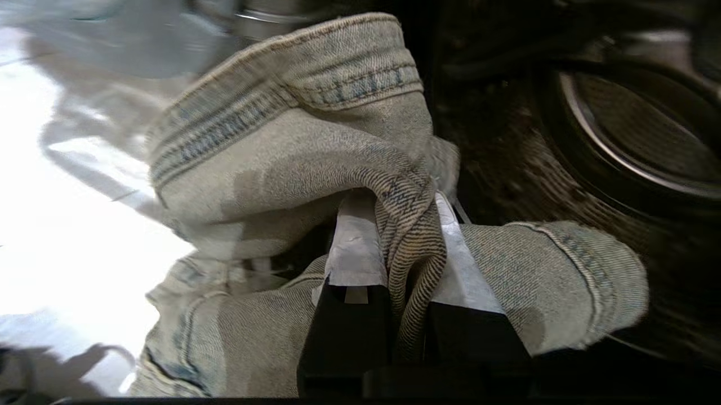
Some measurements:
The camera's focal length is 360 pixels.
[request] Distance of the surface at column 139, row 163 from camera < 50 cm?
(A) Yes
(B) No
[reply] B
